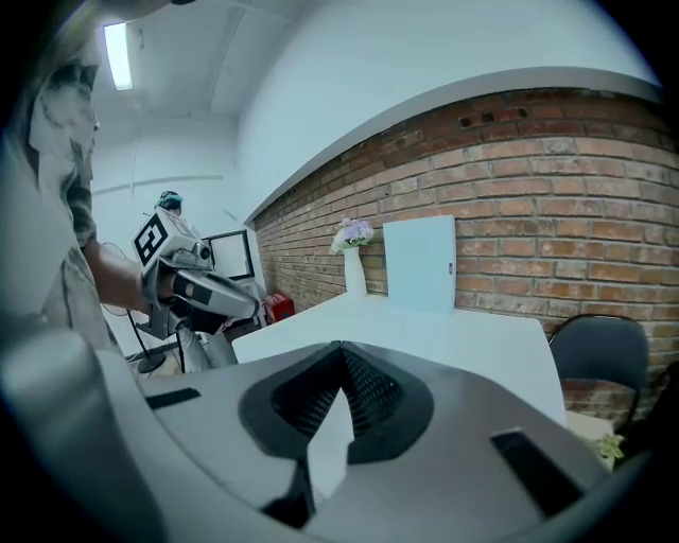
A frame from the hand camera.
> Point [465, 317] further away than point [372, 151]? True or false?
false
> Answer this for the image: the smooth pale-blue sheet seen at [419, 263] closer to the camera than point [232, 265]? True or false?
true
> How much distance separates the camera from point [488, 290] (millimeters)?
414 millimeters
> For this image, determine the depth of point [367, 330]. (Unit: millimeters)
486 millimeters
> What's the distance to point [291, 243] from the camera position (millimeters)?
1315 millimeters
> Compute the depth of point [274, 243] in camera coordinates. (Unit: millimeters)
1597 millimeters
> What is the distance between point [274, 243] and point [488, 290], measured point to point (millimeters)?
1702 millimeters
